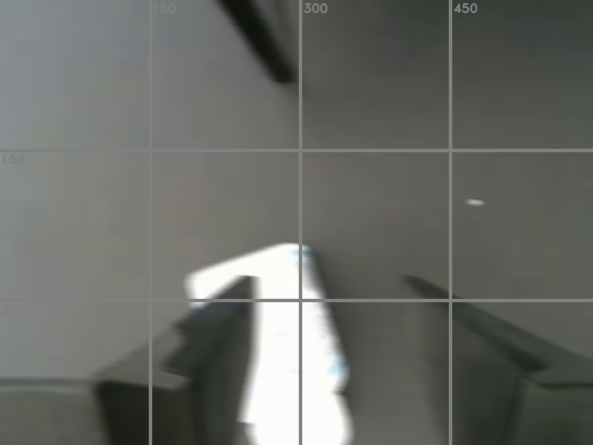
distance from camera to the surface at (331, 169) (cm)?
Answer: 19.3 cm
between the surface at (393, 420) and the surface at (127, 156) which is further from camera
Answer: The surface at (127, 156)
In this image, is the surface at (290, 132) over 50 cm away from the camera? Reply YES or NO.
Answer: NO
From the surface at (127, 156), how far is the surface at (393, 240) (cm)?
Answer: 14.8 cm
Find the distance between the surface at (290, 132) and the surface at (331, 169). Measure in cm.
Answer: 2.8 cm
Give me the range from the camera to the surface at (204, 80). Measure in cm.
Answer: 20.9 cm
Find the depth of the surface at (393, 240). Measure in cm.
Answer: 18.5 cm
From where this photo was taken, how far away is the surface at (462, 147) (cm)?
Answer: 18.0 cm
